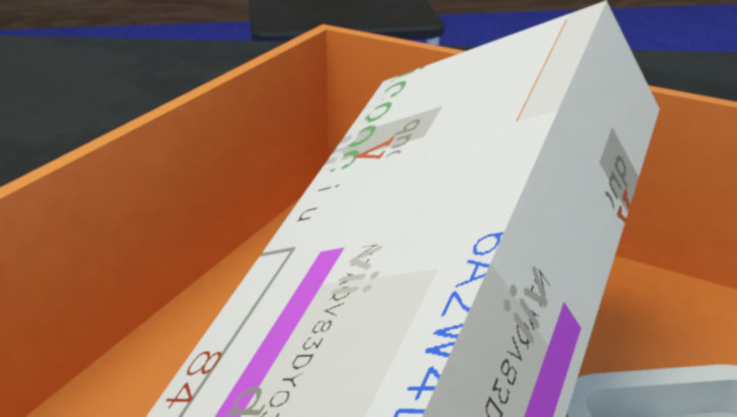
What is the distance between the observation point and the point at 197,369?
18.9 centimetres

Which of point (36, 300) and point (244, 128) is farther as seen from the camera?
point (244, 128)

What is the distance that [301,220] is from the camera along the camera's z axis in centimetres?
22.2

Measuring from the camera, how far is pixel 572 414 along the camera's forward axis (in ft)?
0.706

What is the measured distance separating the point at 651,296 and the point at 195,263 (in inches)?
6.83

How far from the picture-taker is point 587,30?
20.9 cm

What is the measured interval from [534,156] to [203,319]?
14.9cm

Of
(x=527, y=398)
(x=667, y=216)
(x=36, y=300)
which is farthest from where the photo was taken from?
(x=667, y=216)

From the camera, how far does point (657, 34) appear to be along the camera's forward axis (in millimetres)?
3130

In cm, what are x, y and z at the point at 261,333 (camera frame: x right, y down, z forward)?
(-2.6, 3.0, 18.4)

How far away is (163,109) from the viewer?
0.841 feet

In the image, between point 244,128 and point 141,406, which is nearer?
point 141,406

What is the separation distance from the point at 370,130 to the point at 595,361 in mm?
109

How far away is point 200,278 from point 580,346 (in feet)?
0.547

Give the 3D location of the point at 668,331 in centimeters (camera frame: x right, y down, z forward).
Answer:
(10.7, 4.4, 27.2)

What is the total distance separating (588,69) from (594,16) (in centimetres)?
2.2

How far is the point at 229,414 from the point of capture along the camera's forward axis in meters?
0.165

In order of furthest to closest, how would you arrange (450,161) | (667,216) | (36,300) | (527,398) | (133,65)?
(133,65) → (667,216) → (36,300) → (450,161) → (527,398)

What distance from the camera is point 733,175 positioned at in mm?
274

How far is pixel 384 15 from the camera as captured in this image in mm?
1782

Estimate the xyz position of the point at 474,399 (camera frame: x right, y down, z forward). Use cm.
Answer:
(2.0, 3.5, 14.2)

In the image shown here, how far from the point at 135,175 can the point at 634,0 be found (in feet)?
11.654
